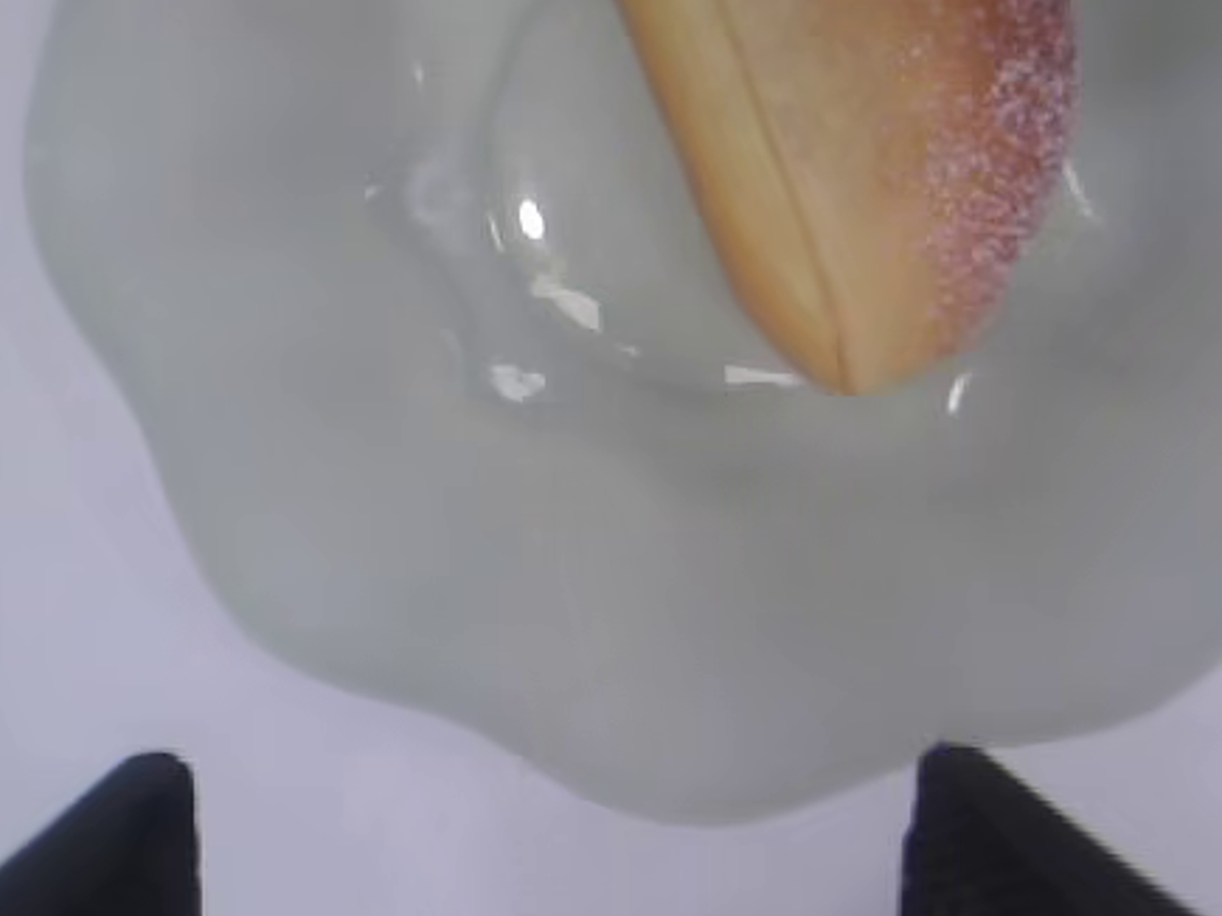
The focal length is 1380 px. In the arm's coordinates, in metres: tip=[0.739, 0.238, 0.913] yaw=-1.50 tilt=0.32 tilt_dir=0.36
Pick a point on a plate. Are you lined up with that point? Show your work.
Plate: pixel (369, 234)
Where the gripper would land: (599, 644)
Error right in the image ≈ -0.043 m
Error up in the image ≈ 0.068 m
Image right, in the arm's axes = (cos(yaw), sin(yaw)) = (cos(-1.50), sin(-1.50)) = (0.071, -0.997)
Image up, in the arm's axes = (-sin(yaw), cos(yaw)) = (0.997, 0.071)
Move = error right × image right + error up × image up = -0.043 × (0.071, -0.997) + 0.068 × (0.997, 0.071) = (0.065, 0.048) m
Goal = tip + move = (0.739, 0.238) + (0.065, 0.048) = (0.804, 0.286) m
Length of the move = √(0.065² + 0.048²) = 0.081 m
Lined up (within 0.02 m)? 0.081 ≥ 0.02, so no
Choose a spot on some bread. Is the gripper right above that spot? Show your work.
Bread: pixel (849, 23)
Where the gripper would land: (599, 644)
Error right in the image ≈ 0.035 m
Error up in the image ≈ 0.091 m
Image right, in the arm's axes = (cos(yaw), sin(yaw)) = (cos(-1.50), sin(-1.50)) = (0.071, -0.997)
Image up, in the arm's axes = (-sin(yaw), cos(yaw)) = (0.997, 0.071)
Move = error right × image right + error up × image up = 0.035 × (0.071, -0.997) + 0.091 × (0.997, 0.071) = (0.093, -0.028) m
Goal = tip + move = (0.739, 0.238) + (0.093, -0.028) = (0.832, 0.210) m
Length of the move = √(0.093² + (-0.028)²) = 0.097 m
Lined up (within 0.02 m)? 0.097 ≥ 0.02, so no
